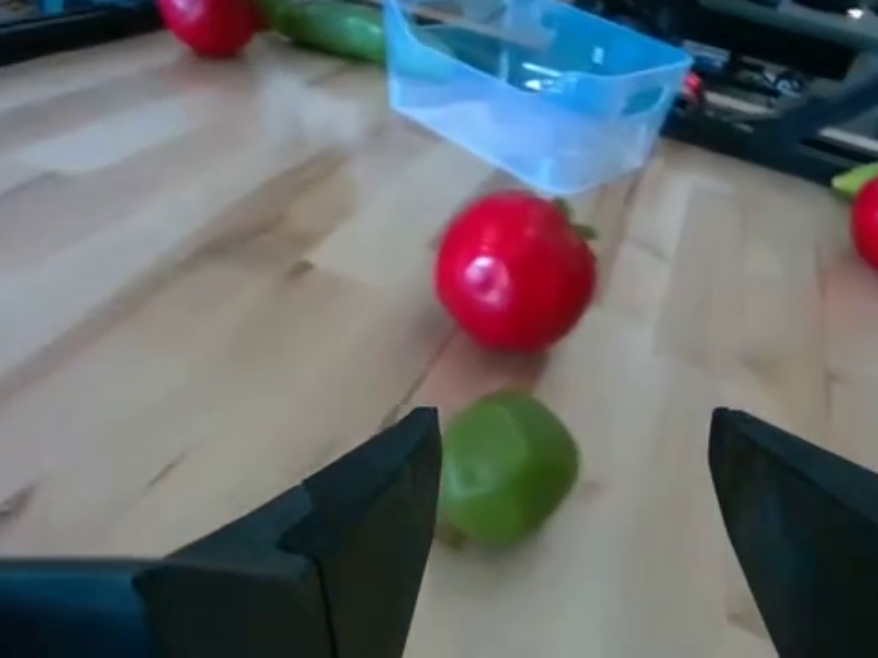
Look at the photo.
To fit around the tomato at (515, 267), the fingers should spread 6.1 centimeters.
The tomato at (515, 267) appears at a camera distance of 23.6 centimeters.
